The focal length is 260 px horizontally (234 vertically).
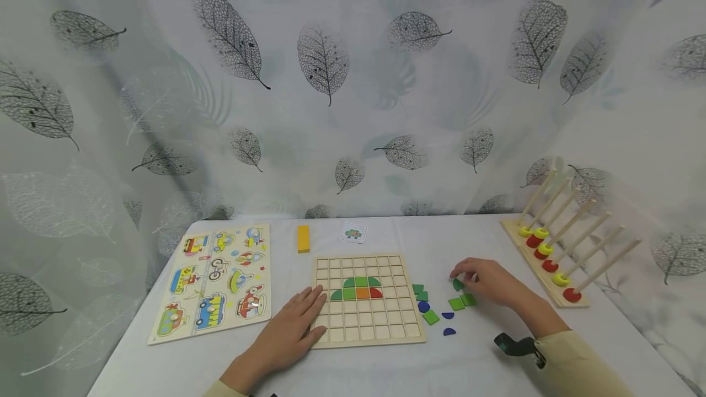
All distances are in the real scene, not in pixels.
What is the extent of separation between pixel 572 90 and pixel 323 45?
1.822 feet

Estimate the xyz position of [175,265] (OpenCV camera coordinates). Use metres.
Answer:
(-0.421, 0.180, 0.626)

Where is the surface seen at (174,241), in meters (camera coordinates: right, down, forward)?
(-0.477, 0.130, 0.703)

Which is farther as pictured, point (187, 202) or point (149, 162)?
point (187, 202)

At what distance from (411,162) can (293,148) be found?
295 mm

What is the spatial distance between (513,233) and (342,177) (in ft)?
1.605

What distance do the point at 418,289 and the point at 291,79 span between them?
0.557 metres

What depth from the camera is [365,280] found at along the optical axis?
594 mm

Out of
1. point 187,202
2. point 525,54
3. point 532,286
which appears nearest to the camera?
point 525,54

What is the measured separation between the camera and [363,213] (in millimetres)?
767

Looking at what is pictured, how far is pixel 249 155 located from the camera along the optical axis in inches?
25.61

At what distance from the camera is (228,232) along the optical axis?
2.336 feet

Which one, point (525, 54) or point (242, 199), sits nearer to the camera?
point (525, 54)

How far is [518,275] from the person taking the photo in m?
0.609

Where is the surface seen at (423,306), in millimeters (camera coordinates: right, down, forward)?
(154, 252, 550)

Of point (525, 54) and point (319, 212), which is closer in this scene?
point (525, 54)

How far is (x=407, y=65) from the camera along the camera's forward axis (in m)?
0.521

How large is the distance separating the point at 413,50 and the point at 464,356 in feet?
2.101

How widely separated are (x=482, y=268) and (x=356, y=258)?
280mm

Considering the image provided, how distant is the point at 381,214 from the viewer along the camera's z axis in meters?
0.775

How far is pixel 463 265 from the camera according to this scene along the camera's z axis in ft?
1.849

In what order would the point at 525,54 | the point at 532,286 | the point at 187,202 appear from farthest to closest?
the point at 187,202 > the point at 532,286 > the point at 525,54

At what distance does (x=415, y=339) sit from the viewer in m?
0.496
